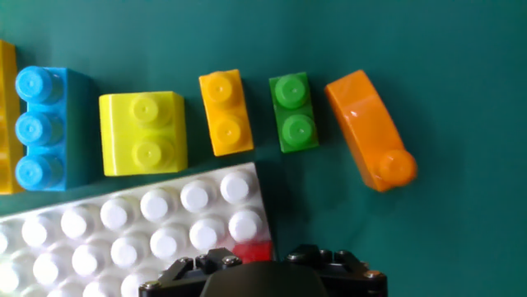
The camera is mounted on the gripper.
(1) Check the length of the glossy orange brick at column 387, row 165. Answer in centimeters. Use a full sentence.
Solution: The estimate for the length of the glossy orange brick at column 387, row 165 is 9.6 cm.
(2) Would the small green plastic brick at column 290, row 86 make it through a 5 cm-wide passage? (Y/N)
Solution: Y
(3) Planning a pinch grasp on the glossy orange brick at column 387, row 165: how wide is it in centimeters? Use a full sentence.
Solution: The span of the glossy orange brick at column 387, row 165 from edge to edge is 3.9 cm.
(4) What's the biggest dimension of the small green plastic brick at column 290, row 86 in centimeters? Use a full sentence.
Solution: The longest visible dimension of the small green plastic brick at column 290, row 86 is 5.9 cm.
